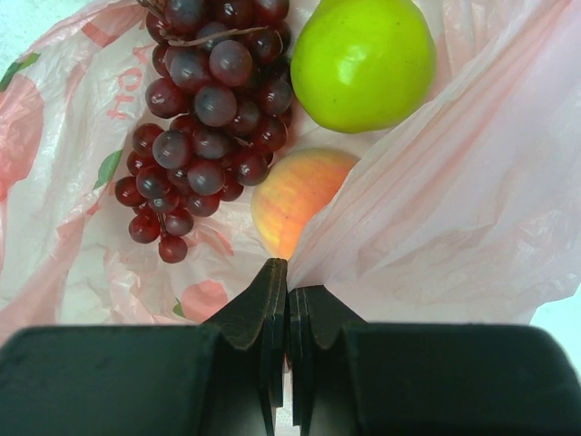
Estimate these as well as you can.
So how far away from us is pixel x=183, y=200 in this picture (m)? Reply in plain English.

Depth: 0.241 m.

camera to pixel x=267, y=34 distance pls
(Unit: m) Reply in plain English.

0.180 m or so.

Could you estimate how far pixel x=269, y=51 is from the camera (m)? Reply in plain English.

I'd say 0.183 m.

What depth would a depth sensor at the camera report for pixel x=310, y=74 (m)? Reply in plain English.

I'd estimate 0.168 m.

Compute the norm of the vector from pixel x=192, y=44 to pixel x=221, y=128. (Unit: m) Reply in plain English.

Straight line: 0.043 m.

Ranking pixel x=171, y=272 and pixel x=192, y=44 by distance from the camera, which comes out farther? Reply in plain English.

I'd go with pixel x=171, y=272.

